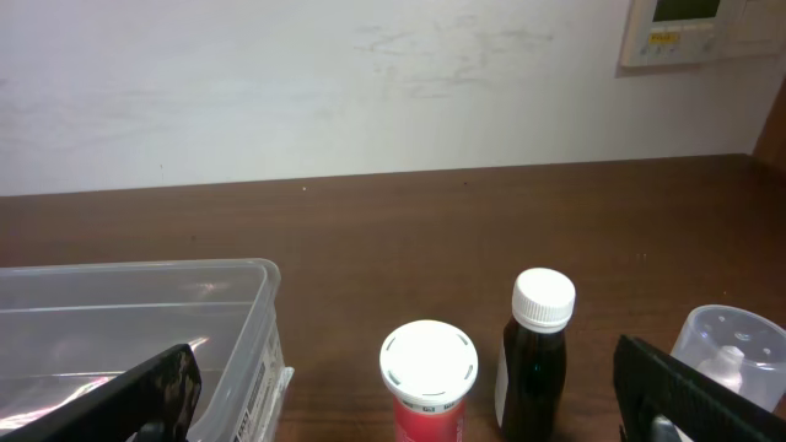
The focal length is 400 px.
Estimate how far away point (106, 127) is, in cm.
58.5
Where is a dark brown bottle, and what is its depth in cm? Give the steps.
Location: (533, 357)
Opposite edges: (499, 352), (565, 359)
Apparent size = sqrt((565 - 499)^2 + (359 - 352)^2) = 66 px
True size: about 3.5 cm
Distance = focal length * true size / apparent size = 400 * 3.5 / 66 = 21.2 cm
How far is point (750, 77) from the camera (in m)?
0.56
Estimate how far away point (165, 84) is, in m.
0.56
